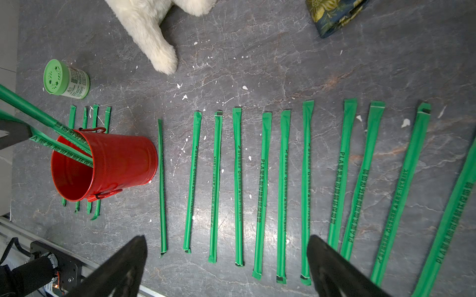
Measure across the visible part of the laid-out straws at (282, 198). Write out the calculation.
Physical span ≈ 23.7 cm
Endpoints: (280, 282), (285, 110)
Span in pixels = √((285 - 280)² + (282 - 110)²) = 172 px
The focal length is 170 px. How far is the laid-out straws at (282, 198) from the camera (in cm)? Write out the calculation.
Distance from the camera = focal length · physical span / span in pixels = 170 · 23.7 / 172 = 23.4 cm
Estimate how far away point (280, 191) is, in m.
0.247
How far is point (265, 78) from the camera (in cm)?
25.5
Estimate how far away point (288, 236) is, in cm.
24.4
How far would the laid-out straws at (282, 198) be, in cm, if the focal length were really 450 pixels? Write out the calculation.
Distance from the camera = focal length · physical span / span in pixels = 450 · 23.7 / 172 = 62.0 cm
